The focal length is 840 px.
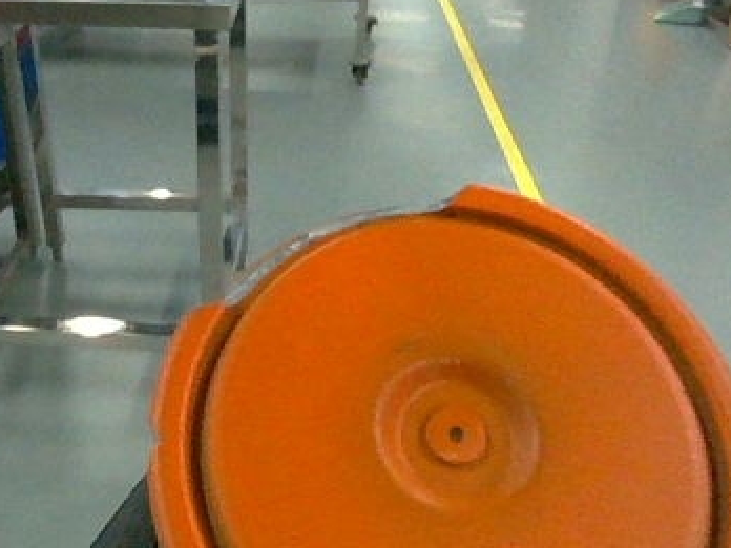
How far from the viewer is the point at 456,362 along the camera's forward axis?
70mm

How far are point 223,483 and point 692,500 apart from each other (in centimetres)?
3.7

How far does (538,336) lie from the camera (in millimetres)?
70

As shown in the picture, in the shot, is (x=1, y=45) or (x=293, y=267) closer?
(x=293, y=267)

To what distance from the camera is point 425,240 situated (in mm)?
70

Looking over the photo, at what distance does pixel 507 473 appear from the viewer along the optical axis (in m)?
0.069

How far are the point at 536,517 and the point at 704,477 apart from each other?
0.53 inches

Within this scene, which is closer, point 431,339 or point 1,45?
point 431,339

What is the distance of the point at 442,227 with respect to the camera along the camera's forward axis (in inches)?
2.78

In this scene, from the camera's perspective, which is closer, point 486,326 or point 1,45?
point 486,326

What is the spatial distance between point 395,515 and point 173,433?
19mm

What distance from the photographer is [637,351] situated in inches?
2.77

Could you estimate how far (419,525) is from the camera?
0.067 m

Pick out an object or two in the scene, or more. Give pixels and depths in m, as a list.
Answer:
- orange cap [461, 465]: 0.069 m

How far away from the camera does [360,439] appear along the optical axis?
0.068m

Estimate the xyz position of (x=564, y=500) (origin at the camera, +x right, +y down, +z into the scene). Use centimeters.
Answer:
(1.6, 1.8, 6.9)

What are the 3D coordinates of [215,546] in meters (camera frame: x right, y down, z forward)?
(-0.012, 0.021, 0.064)
